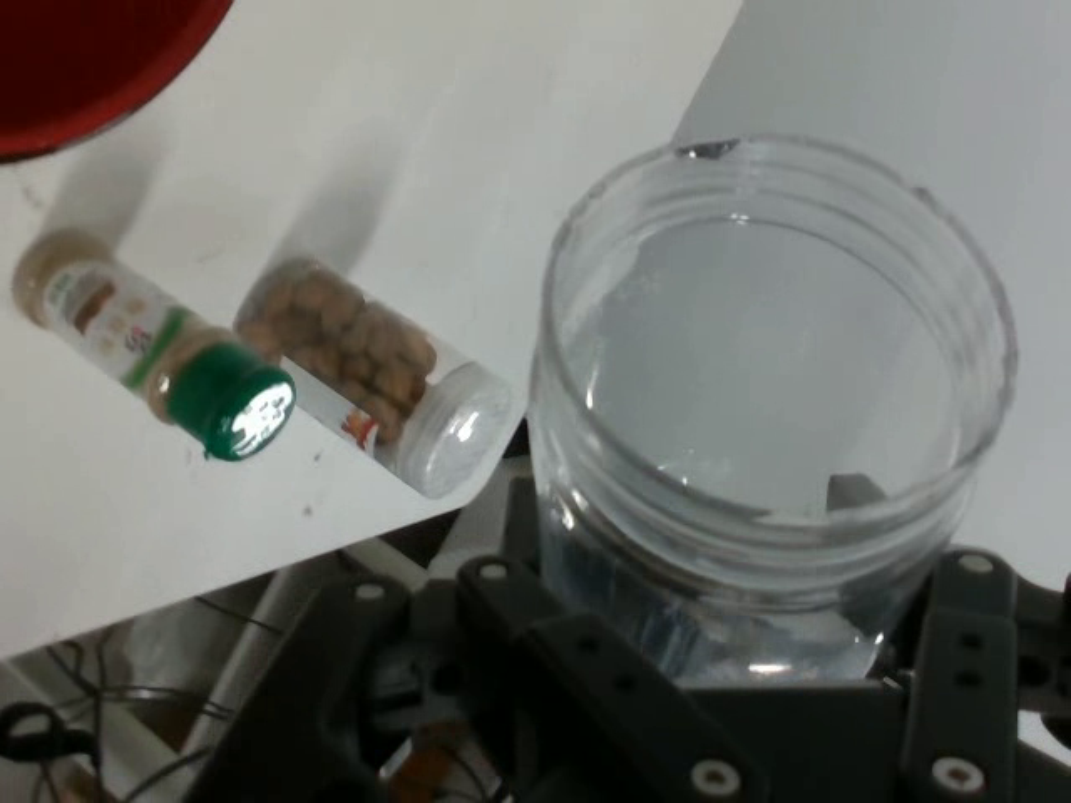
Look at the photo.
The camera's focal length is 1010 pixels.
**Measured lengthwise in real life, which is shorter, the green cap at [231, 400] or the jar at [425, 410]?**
the green cap

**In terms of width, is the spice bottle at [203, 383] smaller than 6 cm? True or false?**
true

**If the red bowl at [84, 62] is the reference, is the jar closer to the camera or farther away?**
farther

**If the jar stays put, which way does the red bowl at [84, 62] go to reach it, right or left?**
right

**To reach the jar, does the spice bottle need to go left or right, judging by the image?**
right

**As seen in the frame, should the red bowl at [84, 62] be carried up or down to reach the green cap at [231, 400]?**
down

